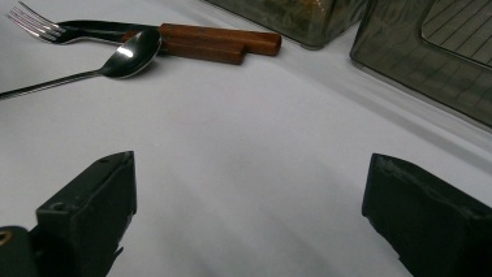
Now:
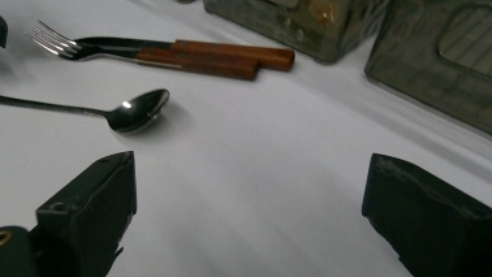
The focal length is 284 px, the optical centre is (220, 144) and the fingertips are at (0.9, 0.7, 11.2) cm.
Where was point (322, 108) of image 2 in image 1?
[307, 91]
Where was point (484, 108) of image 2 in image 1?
[464, 91]
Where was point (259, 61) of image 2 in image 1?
[246, 45]
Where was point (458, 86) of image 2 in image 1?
[441, 70]
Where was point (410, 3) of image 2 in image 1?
out of view
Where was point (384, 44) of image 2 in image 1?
[369, 29]
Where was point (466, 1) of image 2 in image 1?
out of view
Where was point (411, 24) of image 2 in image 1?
[396, 8]
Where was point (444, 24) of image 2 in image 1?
[426, 7]
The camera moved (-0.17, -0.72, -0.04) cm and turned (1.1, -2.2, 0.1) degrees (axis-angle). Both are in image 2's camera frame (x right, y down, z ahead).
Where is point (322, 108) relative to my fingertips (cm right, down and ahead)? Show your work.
Match in image 1: (307, 91)
Lens distortion: small
Without the rotation = (307, 91) rotated by (-1.1, 2.2, -0.1) degrees = (319, 96)
Shift in y = 96 − 108 = -12 px
Pixels from centre = 96 − 144 = -48 px
Depth = (focal length × move down − pixels from centre × move ahead) ÷ shift = (284 × (-0.72) − (-48) × (-0.04)) ÷ (-12) = (-204.48 − 1.92) ÷ (-12) = -206.4 ÷ (-12) = 17.2 cm
Right of the camera = (x − centre x) × depth ÷ focal length = (322 − 220) × 17.2 ÷ 284 = 6.2 cm
Down from the camera = (y − centre y) × depth ÷ focal length = (108 − 144) × 17.2 ÷ 284 = -2.2 cm
From the fingertips = (right, down, depth) − fingertips = (6.2, -2.2, 17.2) − (0.9, 0.7, 11.2) = (5.3, -2.9, 6.0) cm
Between the fingers? no
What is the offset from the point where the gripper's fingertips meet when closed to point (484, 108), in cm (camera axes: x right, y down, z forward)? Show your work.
Match in image 1: (464, 91)
Lens distortion: small
Without the rotation = (464, 91) rotated by (-1.1, 2.2, -0.1) degrees = (483, 94)
Shift in y = 94 − 108 = -14 px
Pixels from centre = 94 − 144 = -50 px
Depth = (focal length × move down − pixels from centre × move ahead) ÷ shift = (284 × (-0.72) − (-50) × (-0.04)) ÷ (-14) = (-204.48 − 2) ÷ (-14) = -206.48 ÷ (-14) = 14.7 cm
Right of the camera = (x − centre x) × depth ÷ focal length = (484 − 220) × 14.7 ÷ 284 = 13.7 cm
Down from the camera = (y − centre y) × depth ÷ focal length = (108 − 144) × 14.7 ÷ 284 = -1.9 cm
From the fingertips = (right, down, depth) − fingertips = (13.7, -1.9, 14.7) − (0.9, 0.7, 11.2) = (12.8, -2.6, 3.5) cm
Between the fingers? no
